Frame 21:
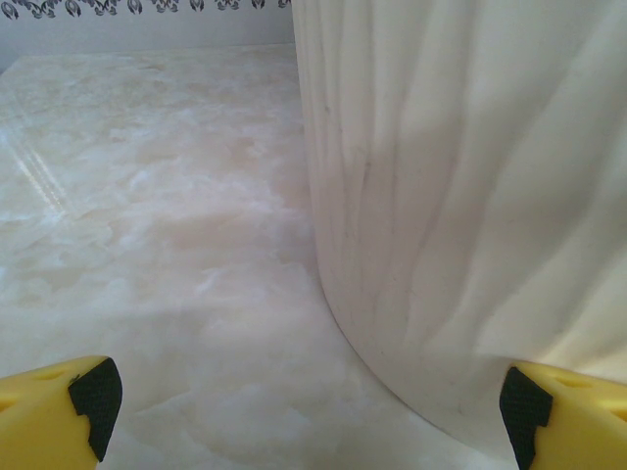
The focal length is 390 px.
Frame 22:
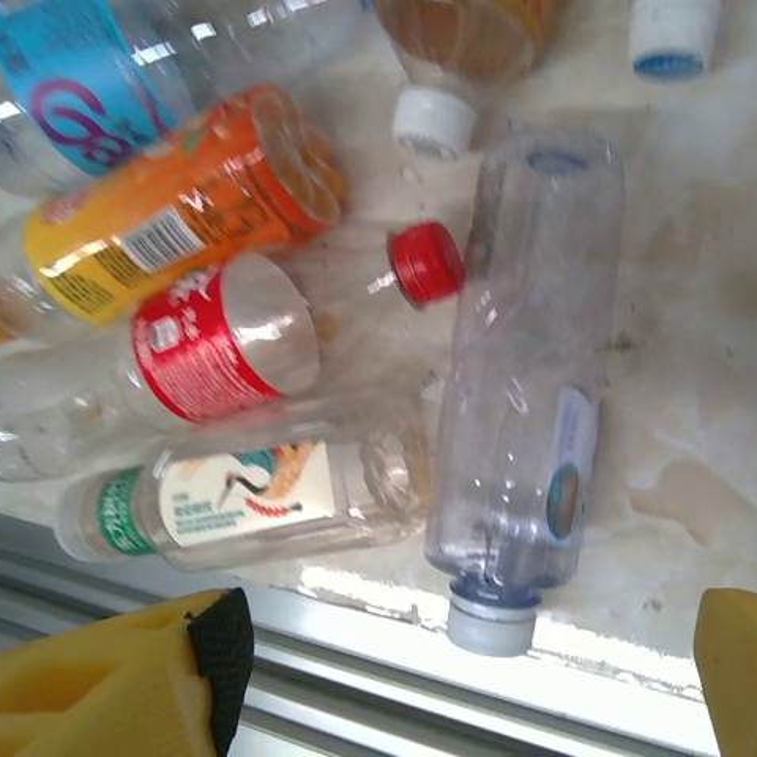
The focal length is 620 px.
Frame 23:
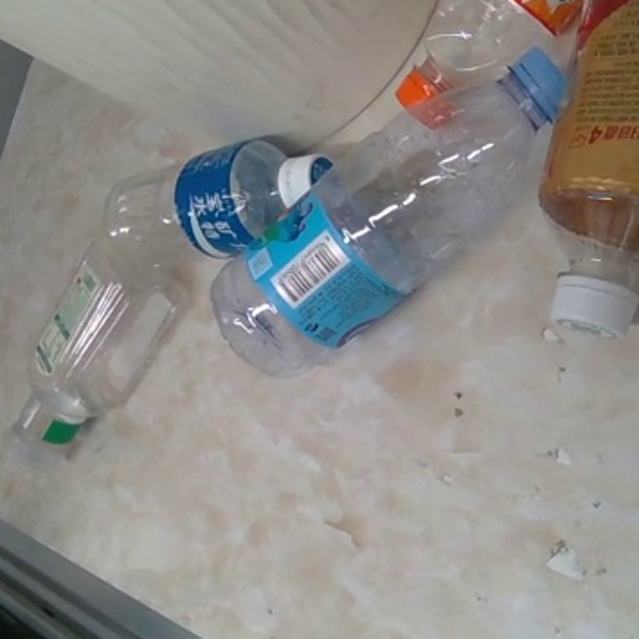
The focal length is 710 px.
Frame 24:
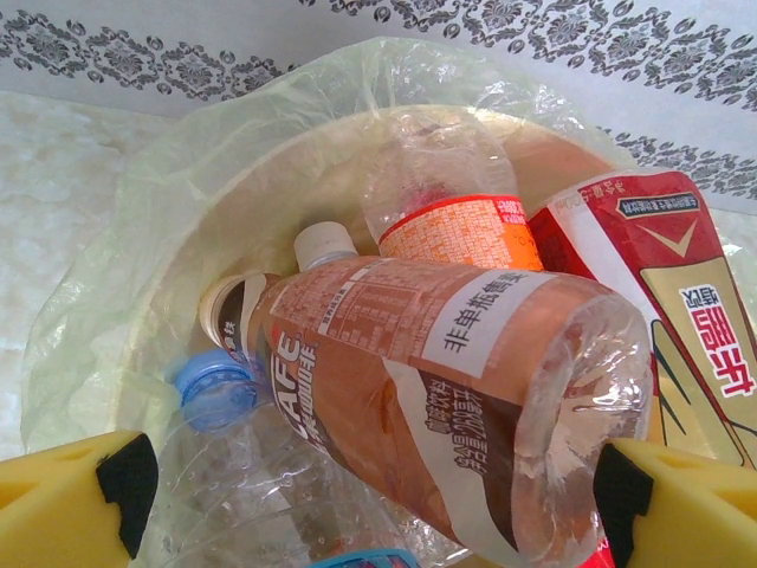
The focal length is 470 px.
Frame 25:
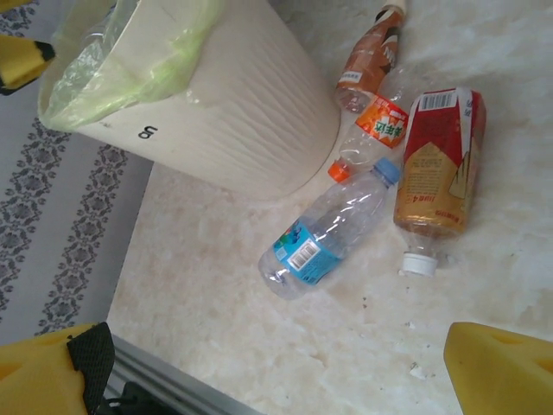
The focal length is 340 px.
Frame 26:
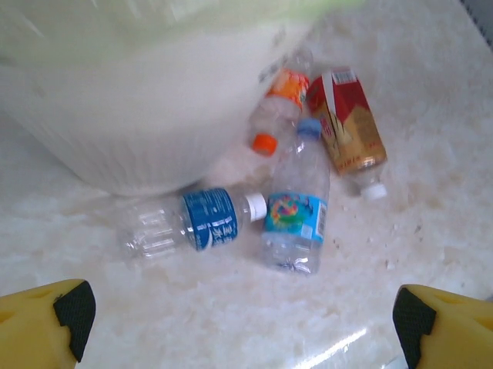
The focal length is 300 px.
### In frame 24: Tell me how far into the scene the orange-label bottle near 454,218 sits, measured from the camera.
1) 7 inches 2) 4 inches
1

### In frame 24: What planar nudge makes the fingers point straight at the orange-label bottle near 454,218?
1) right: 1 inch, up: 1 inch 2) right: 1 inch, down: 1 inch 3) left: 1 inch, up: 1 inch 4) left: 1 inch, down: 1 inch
1

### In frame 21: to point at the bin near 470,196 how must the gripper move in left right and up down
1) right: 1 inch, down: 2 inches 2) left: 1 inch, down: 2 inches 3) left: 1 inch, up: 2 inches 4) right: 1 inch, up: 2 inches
4

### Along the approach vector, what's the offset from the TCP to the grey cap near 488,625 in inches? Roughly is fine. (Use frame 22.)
3 inches.

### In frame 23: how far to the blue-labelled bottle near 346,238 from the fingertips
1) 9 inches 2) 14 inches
1

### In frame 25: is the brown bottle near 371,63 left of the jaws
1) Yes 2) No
2

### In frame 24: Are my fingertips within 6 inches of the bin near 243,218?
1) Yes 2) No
1

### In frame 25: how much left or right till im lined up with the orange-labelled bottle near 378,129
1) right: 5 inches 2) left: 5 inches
1

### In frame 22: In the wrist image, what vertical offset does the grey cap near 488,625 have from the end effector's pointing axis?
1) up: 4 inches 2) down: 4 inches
2

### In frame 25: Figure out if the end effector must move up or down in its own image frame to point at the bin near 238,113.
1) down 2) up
2

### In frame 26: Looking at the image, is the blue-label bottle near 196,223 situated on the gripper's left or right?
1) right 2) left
2

